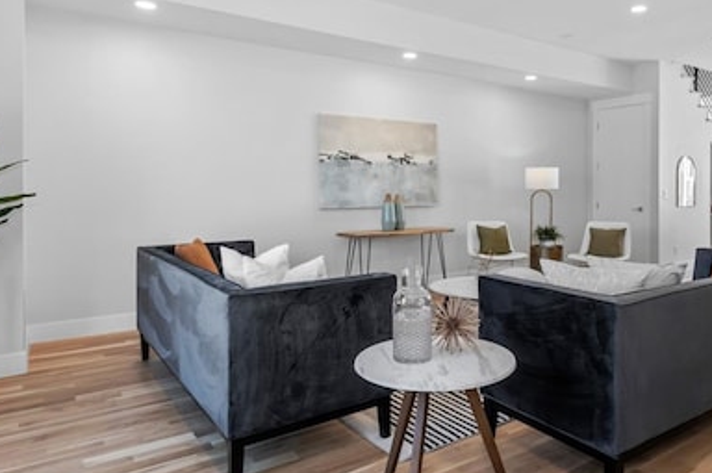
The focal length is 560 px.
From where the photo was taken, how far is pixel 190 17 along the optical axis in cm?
444

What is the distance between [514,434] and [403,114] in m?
4.00

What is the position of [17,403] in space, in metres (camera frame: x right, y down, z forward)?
(-1.82, 0.89, 3.56)

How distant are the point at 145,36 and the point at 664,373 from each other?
4.56 meters

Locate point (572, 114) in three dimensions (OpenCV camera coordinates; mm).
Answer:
(3011, -1699, 7278)

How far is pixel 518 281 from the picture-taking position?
250 centimetres

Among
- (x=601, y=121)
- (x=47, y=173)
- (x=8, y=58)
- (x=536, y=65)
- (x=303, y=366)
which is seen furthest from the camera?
(x=601, y=121)

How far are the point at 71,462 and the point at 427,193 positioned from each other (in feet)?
13.8

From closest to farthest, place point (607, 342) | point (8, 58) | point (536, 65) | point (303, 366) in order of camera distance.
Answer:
point (607, 342), point (303, 366), point (8, 58), point (536, 65)

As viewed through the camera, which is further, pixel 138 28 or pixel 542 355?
pixel 138 28

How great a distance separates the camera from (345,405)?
2701mm

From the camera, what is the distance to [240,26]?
4.61 metres

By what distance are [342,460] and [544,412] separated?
0.93 m

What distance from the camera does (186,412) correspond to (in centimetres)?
330

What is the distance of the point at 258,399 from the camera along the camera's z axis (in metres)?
2.47

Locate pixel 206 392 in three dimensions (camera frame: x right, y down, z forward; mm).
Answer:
(-618, 660, 2647)

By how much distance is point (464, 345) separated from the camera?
7.18ft

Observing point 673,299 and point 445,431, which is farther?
point 445,431

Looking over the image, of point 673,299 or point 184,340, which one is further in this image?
point 184,340

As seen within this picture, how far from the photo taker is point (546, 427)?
2.39 metres

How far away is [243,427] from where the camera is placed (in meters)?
2.45

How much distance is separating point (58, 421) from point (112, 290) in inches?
71.4

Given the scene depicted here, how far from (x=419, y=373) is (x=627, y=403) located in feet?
2.74
